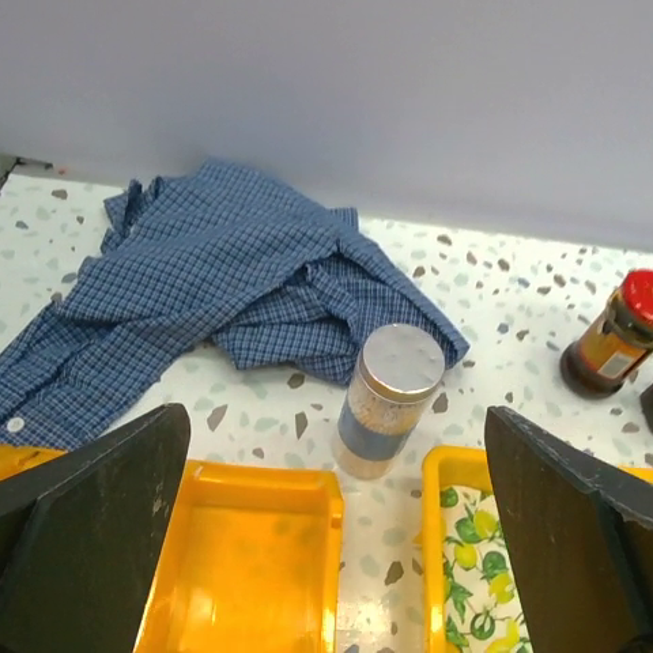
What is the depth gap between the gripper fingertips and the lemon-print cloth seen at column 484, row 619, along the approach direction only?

approx. 1.8 cm

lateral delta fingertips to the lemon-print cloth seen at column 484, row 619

right by 9.7 cm

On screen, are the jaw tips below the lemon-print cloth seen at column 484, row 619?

no

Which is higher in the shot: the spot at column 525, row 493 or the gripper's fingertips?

the gripper's fingertips

